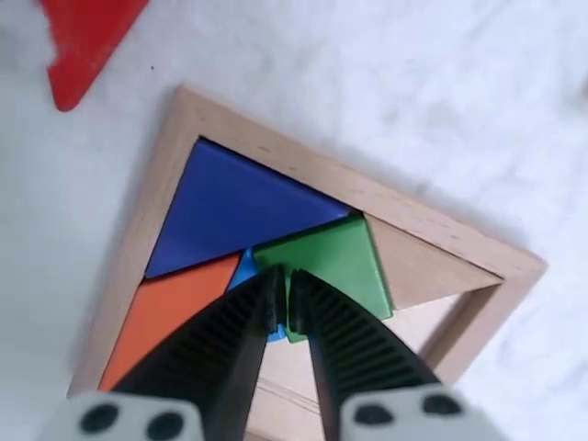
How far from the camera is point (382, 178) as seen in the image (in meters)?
0.132

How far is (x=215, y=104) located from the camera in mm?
118

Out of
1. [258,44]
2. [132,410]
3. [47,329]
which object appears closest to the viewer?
[132,410]

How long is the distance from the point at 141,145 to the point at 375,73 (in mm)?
74

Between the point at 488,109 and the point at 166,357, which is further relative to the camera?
the point at 488,109

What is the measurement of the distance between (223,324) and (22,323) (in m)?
0.101

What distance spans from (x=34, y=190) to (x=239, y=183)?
0.070m

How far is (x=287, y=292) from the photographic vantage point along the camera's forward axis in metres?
0.132

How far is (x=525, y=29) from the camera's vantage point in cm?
11.7

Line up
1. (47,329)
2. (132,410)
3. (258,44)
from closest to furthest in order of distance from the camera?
1. (132,410)
2. (258,44)
3. (47,329)

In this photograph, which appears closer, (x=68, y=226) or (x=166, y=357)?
(x=166, y=357)

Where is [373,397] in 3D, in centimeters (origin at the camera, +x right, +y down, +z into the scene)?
(1.5, 3.3, 7.5)

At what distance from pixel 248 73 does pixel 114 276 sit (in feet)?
0.254

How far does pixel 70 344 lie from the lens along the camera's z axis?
158 mm

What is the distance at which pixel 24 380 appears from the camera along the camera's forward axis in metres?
0.165

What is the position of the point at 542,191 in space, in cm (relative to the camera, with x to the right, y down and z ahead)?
(8.0, -0.7, 13.2)

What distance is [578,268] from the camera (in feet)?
0.463

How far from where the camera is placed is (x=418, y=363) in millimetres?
87

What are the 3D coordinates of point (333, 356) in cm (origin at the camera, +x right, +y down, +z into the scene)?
(1.0, 3.1, 9.0)

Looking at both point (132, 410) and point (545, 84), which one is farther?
point (545, 84)

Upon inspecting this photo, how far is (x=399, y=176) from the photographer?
0.132 metres

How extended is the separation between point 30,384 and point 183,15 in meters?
0.151

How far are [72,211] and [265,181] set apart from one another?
2.66 inches
